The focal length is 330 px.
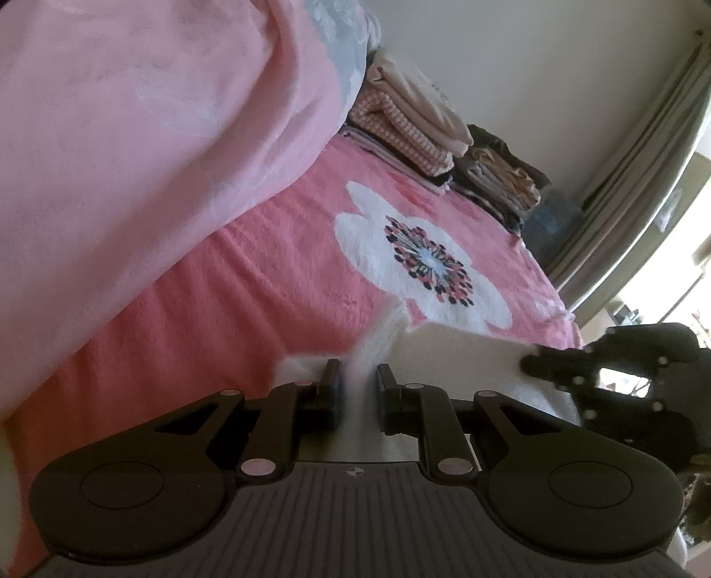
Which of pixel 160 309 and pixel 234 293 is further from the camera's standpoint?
pixel 234 293

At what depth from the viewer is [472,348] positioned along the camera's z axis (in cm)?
21.1

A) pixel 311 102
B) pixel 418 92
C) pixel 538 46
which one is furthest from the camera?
pixel 538 46

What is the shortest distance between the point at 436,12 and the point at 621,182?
122.2cm

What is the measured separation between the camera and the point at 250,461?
0.061m

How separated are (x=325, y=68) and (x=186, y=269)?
0.775 feet

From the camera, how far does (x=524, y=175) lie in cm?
69.0

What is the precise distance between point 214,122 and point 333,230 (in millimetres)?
157

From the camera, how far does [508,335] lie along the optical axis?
350mm

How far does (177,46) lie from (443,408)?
0.189m

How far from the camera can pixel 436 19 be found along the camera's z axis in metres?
1.077

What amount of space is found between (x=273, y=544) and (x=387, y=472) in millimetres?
28

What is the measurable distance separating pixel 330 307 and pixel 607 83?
1937 mm

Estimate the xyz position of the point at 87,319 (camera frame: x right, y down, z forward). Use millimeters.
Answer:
(-105, 11, 97)

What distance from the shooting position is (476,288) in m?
0.389

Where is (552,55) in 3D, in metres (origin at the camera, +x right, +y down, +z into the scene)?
(0.941, -1.133, 1.092)

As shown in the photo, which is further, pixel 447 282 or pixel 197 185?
pixel 447 282

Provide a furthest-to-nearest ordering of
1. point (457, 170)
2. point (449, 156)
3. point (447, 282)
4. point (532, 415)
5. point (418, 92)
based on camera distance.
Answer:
1. point (457, 170)
2. point (449, 156)
3. point (418, 92)
4. point (447, 282)
5. point (532, 415)

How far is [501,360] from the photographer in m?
0.215

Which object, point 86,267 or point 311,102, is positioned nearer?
point 86,267

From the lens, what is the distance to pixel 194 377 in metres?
0.126

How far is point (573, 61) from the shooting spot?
3.548 ft

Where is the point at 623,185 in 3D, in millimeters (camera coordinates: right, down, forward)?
(1340, -528, 1212)
